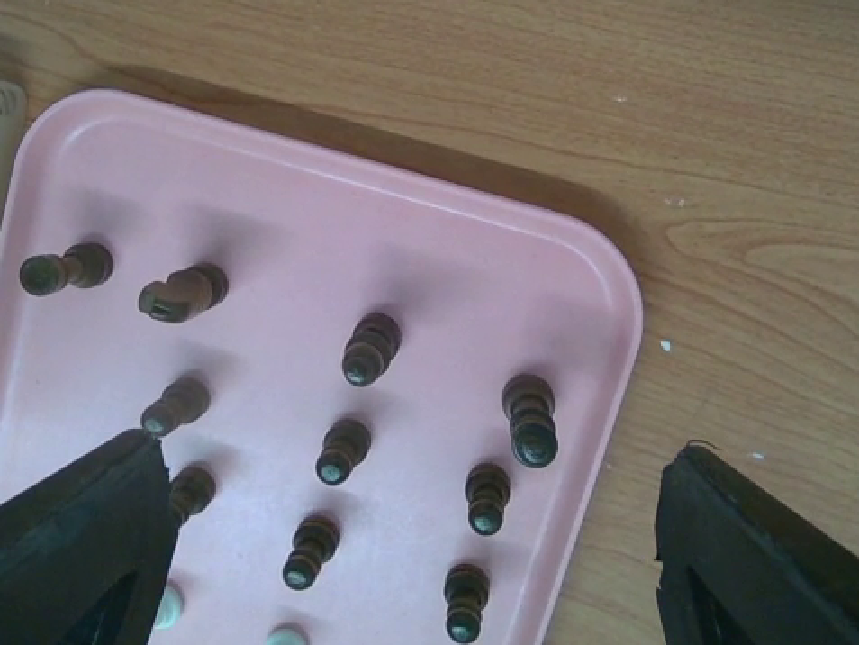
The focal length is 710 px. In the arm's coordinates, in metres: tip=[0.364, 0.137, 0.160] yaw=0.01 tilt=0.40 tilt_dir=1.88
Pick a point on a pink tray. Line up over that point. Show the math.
Pink tray: pixel (501, 289)
Going straight down, the gripper lands at: (474, 302)
Error right in the picture ~ 0.009 m
Error up in the picture ~ 0.004 m
Picture right, in the arm's axes = (cos(yaw), sin(yaw)) = (cos(0.01), sin(0.01)) = (1.000, 0.010)
Picture up, in the arm's axes = (-sin(yaw), cos(yaw)) = (-0.010, 1.000)
Move = error right * picture right + error up * picture up = 0.009 * (1.000, 0.010) + 0.004 * (-0.010, 1.000) = (0.009, 0.004) m
New position = tip + move = (0.364, 0.137) + (0.009, 0.004) = (0.373, 0.141) m
Length of the move = sqrt(0.009**2 + 0.004**2) = 0.010 m
Lined up before moving (within 0.02 m)? 0.010 < 0.02, so yes
